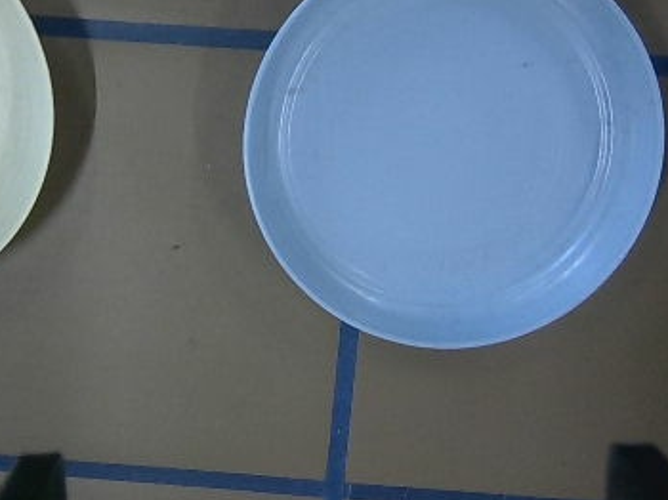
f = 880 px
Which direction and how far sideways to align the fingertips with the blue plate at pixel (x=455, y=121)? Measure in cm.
right 8.2 cm
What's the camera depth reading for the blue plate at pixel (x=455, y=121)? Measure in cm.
44.4 cm
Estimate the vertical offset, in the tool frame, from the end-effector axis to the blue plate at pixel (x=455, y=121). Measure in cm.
up 4.5 cm
